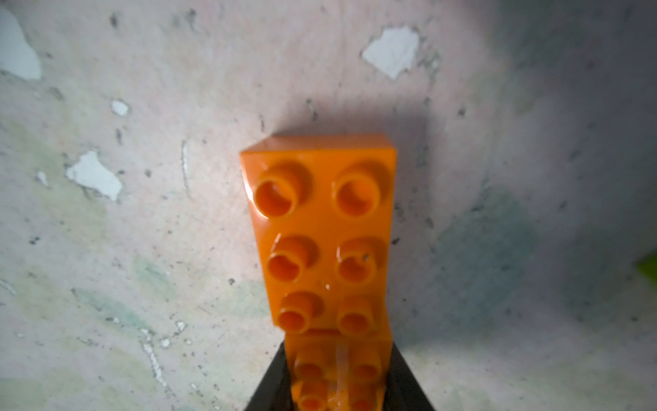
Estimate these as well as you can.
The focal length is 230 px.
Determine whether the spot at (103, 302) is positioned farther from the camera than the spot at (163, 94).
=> yep
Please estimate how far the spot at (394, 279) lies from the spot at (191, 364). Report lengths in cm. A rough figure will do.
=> about 11 centimeters
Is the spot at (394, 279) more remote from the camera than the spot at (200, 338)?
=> nope
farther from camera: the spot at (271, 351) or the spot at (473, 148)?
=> the spot at (271, 351)
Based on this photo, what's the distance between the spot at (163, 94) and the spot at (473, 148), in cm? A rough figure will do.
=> about 8 centimeters
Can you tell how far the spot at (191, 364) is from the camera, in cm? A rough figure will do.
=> about 11 centimeters
